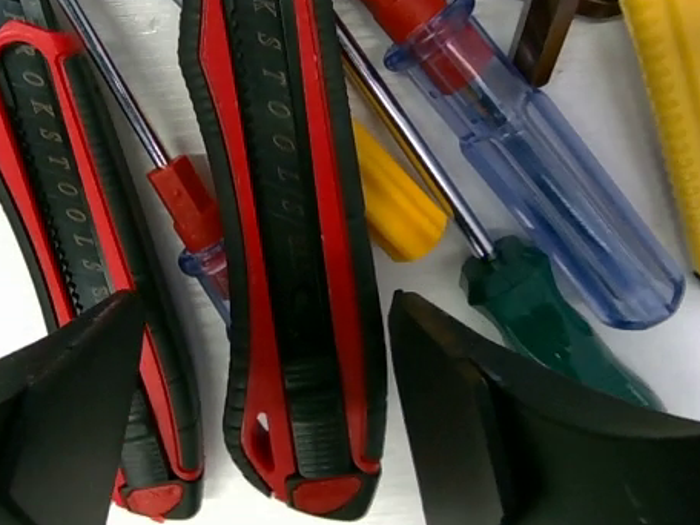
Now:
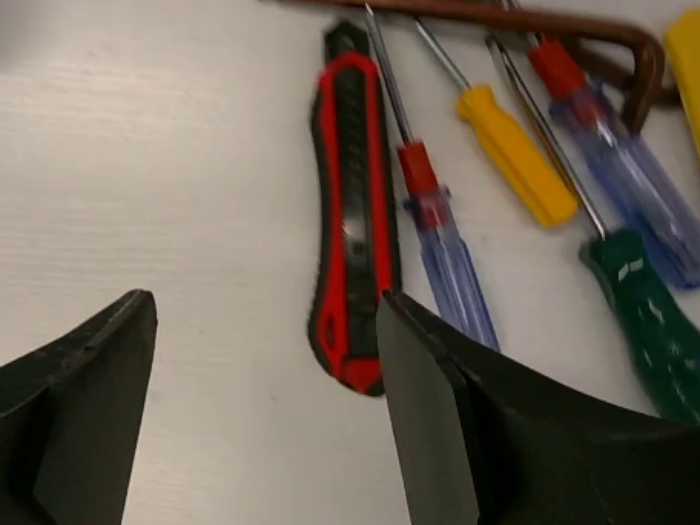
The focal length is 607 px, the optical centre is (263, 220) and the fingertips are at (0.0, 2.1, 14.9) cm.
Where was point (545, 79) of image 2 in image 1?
[371, 6]
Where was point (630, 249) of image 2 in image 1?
[531, 278]
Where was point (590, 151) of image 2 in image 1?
[461, 125]
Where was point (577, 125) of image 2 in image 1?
[435, 86]
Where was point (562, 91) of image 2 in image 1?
[401, 30]
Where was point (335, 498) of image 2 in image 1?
out of view
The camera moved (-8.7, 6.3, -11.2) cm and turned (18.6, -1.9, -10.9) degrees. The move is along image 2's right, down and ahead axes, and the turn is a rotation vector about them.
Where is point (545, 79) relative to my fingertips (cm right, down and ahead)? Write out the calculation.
In image 1: (371, 6)
Lens distortion: small
With the camera's turn undone = (371, 6) rotated by (-18.6, 1.9, 10.9) degrees = (404, 234)
Disparity in y = 234 − 79 = 155 px
Pixels from centre = 234 − 220 = 14 px
Depth = (focal length × move down − pixels from centre × move ahead) / disparity = (607 × 6.3 − 14 × (-11.2)) / 155 = (3824.1 − (-156.8)) / 155 = 3980.9 / 155 = 25.7 cm
Right of the camera ≈ 12.1 cm
Down from the camera ≈ -6.0 cm
From the fingertips = (right, down, depth) − fingertips = (12.1, -6.0, 25.7) − (0.0, 2.1, 14.9) = (12.1, -8.1, 10.8) cm
If I closed now, would that point be between the fingertips? no
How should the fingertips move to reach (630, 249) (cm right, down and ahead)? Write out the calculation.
In image 1: (531, 278)
Lens distortion: small
With the camera's turn undone = (531, 278) rotated by (-18.6, 1.9, 10.9) degrees = (548, 553)
Disparity in y = 553 − 249 = 304 px
Pixels from centre = 553 − 220 = 333 px
Depth = (focal length × move down − pixels from centre × move ahead) / disparity = (607 × 6.3 − 333 × (-11.2)) / 304 = (3824.1 − (-3729.6)) / 304 = 7553.7 / 304 = 24.8 cm
Right of the camera ≈ 15.2 cm
Down from the camera ≈ 1.2 cm
From the fingertips = (right, down, depth) − fingertips = (15.2, 1.2, 24.8) − (0.0, 2.1, 14.9) = (15.2, -0.9, 9.9) cm
If I closed now, would that point be between the fingertips? no
